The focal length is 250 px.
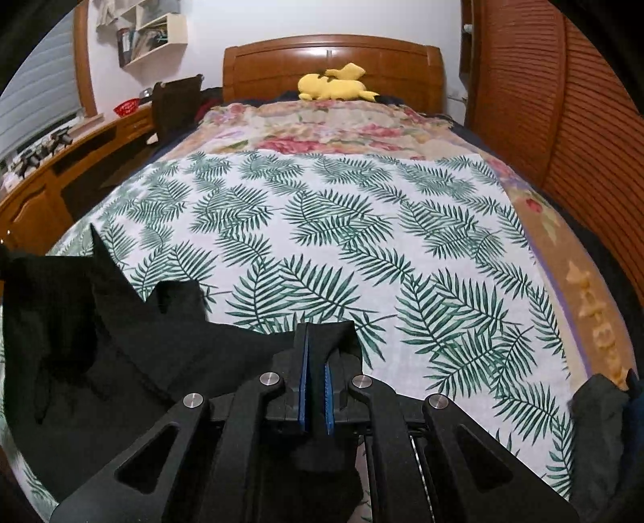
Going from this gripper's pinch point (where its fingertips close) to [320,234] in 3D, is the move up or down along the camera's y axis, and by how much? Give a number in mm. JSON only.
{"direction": "up", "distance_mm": 87}

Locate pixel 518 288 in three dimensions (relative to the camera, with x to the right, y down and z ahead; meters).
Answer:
(0.297, 0.031, 0.271)

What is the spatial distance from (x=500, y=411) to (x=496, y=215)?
370 millimetres

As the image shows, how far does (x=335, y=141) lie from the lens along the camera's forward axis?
0.770 meters

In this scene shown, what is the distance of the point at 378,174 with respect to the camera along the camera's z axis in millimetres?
526

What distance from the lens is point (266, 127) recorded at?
3.179 ft

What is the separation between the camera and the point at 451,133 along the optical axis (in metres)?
0.817

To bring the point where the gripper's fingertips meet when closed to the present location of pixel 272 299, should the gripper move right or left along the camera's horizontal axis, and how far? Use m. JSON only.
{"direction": "left", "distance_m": 0.053}

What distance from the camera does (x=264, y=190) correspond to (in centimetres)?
50.0

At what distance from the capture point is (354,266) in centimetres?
33.0

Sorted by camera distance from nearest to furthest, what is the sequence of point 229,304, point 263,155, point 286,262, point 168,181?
point 229,304 < point 286,262 < point 168,181 < point 263,155

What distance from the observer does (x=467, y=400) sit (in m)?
0.186

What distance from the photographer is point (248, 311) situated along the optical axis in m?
0.286

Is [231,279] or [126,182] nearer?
[231,279]

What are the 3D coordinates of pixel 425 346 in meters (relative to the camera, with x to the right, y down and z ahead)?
(0.118, 0.085, 0.237)

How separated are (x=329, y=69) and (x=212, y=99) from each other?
2.536ft

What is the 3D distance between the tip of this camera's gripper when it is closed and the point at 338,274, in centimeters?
19.4

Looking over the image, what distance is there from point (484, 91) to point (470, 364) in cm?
136.8

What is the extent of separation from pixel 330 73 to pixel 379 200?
48.37 inches

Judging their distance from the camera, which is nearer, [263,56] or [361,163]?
[361,163]

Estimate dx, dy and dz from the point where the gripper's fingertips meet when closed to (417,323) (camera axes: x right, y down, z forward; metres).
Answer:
(0.115, 0.027, 0.129)

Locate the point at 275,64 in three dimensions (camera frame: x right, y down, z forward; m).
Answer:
(-0.259, -1.309, 1.182)

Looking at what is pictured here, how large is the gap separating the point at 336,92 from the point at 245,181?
100.6 cm

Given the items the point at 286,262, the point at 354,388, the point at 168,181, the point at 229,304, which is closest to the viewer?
the point at 354,388

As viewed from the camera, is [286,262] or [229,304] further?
[286,262]

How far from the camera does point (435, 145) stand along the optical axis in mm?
676

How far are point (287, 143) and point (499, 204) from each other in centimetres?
66.8
